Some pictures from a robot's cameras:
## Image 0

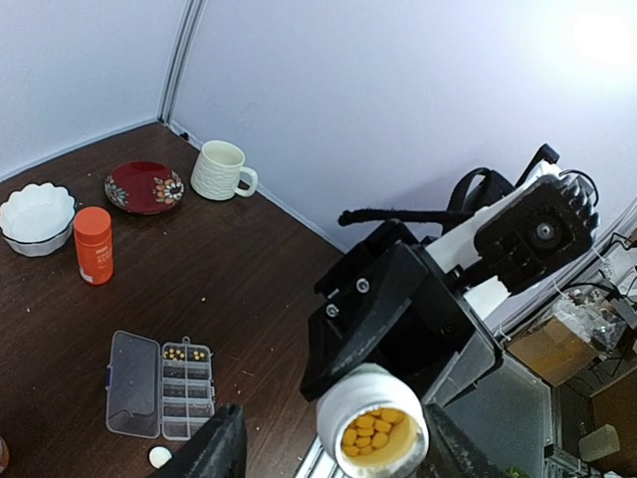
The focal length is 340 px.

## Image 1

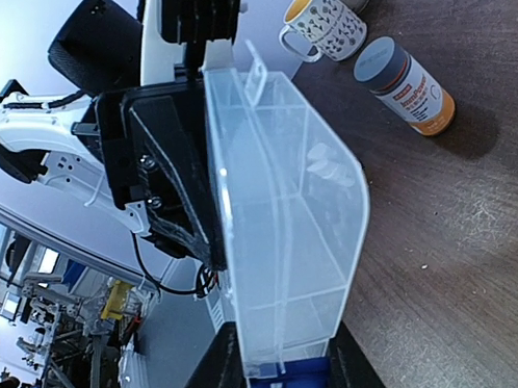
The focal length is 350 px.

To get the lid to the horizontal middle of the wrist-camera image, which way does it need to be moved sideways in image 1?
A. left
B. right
A.

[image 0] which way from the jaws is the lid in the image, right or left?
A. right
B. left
B.

